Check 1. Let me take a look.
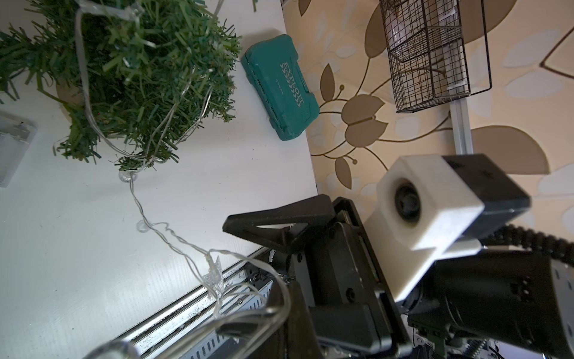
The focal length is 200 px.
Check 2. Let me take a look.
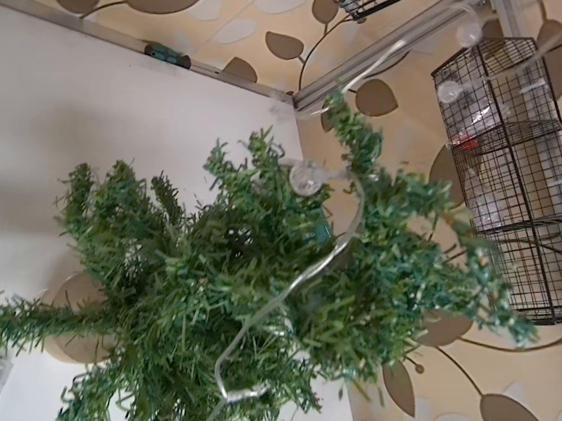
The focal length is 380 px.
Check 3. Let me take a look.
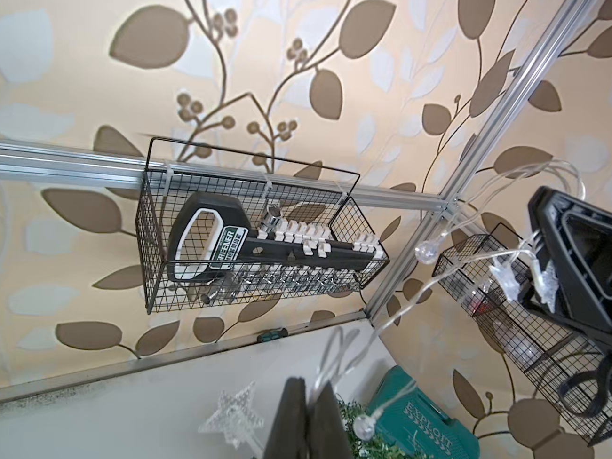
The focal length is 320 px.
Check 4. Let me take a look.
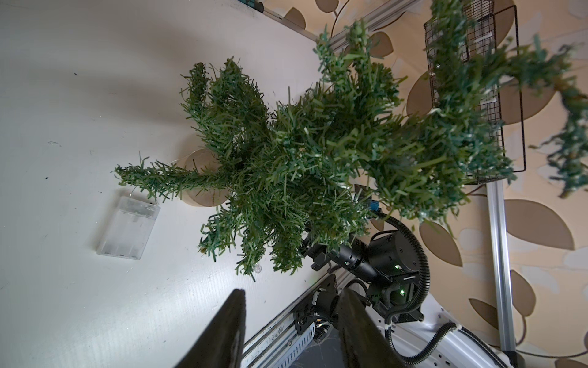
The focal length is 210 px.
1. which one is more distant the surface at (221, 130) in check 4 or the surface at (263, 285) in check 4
surface at (263, 285) in check 4
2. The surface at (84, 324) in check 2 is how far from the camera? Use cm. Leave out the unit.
29.1
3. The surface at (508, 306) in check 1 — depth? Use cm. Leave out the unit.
13.3
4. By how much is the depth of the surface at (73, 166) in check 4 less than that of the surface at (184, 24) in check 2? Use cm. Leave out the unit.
33.7
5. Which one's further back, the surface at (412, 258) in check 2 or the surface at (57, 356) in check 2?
surface at (57, 356) in check 2
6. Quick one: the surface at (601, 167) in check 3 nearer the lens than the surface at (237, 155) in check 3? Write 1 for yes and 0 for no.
0
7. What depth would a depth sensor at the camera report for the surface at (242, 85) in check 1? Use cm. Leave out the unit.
52.1
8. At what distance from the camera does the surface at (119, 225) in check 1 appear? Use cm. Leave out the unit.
32.2
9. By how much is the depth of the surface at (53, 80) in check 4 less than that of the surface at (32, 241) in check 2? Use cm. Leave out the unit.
13.3
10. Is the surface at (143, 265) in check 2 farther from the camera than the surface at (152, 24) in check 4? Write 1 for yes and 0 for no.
0
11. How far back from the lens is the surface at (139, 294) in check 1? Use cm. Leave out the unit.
33.4
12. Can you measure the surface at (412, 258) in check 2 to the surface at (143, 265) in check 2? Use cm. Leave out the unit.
20.4
